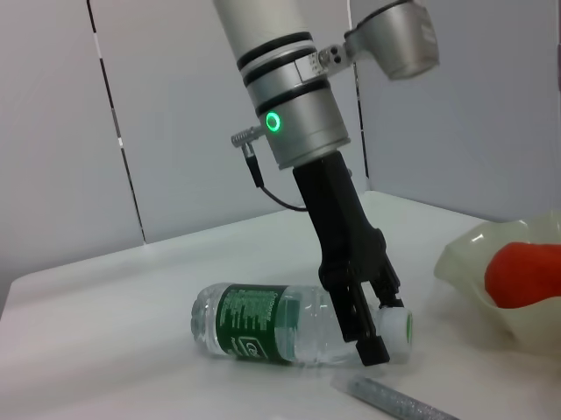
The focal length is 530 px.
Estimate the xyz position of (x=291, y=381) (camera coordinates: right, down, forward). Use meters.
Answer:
(0.004, 0.129, 0.402)

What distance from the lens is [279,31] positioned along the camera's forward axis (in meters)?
0.331

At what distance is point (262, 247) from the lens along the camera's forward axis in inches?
29.00

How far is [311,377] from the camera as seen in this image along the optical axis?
40.3cm

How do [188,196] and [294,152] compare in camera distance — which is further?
[188,196]

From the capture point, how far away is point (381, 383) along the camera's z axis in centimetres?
35.8

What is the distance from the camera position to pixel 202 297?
45.3 cm

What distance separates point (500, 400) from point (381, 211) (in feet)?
1.602

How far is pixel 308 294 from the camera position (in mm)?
416

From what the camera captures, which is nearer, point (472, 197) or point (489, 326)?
point (489, 326)

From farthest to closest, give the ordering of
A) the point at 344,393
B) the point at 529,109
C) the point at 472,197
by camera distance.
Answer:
the point at 472,197 → the point at 529,109 → the point at 344,393

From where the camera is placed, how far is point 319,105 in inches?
13.42

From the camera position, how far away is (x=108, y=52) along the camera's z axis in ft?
2.581

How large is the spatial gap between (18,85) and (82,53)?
9.9 cm

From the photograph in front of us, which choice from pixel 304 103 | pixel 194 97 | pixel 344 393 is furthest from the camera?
pixel 194 97

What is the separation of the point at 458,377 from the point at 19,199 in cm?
67.2

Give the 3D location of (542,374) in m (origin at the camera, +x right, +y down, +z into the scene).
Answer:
(0.174, 0.112, 0.365)

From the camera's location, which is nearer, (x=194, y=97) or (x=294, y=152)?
(x=294, y=152)

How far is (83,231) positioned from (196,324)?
1.503 ft

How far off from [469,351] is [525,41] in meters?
0.366

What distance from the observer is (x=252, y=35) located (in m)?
0.332

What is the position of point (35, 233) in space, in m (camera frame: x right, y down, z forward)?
(-0.377, 0.033, 0.805)

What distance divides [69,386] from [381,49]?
0.362 m
